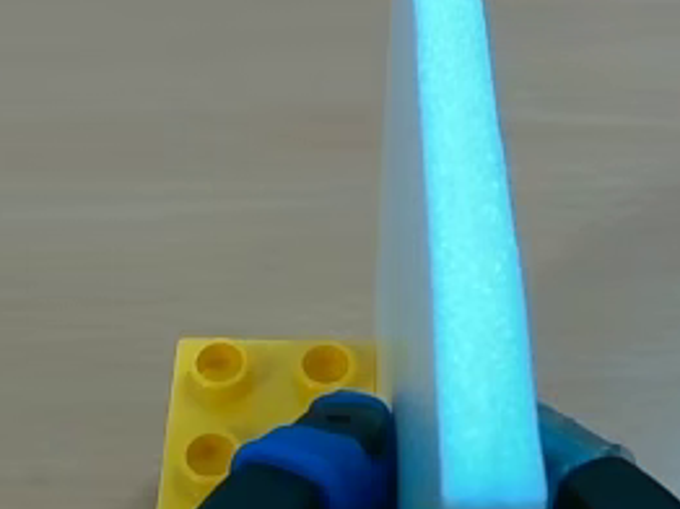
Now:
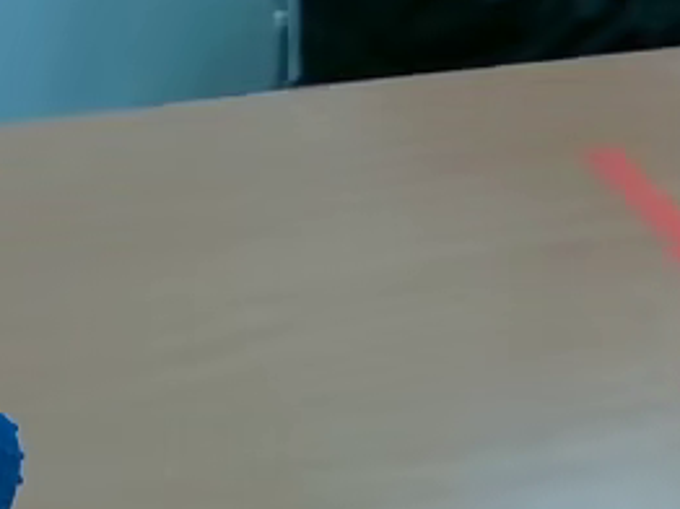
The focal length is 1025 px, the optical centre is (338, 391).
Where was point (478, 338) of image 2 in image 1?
out of view
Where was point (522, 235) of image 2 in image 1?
out of view
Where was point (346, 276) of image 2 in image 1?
out of view
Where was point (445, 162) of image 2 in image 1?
out of view
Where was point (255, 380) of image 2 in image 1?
out of view
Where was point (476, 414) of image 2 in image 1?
out of view
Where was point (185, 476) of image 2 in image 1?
out of view
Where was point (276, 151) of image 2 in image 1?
out of view
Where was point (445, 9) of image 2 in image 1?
out of view
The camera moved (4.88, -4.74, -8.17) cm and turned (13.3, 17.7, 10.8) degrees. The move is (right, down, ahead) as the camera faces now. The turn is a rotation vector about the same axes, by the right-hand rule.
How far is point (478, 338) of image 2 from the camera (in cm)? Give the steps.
Match in image 1: out of view, so can't triangulate
Estimated depth ≈ 37.4 cm
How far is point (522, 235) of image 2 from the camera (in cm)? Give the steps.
Match in image 1: out of view, so can't triangulate
Estimated depth ≈ 41.9 cm
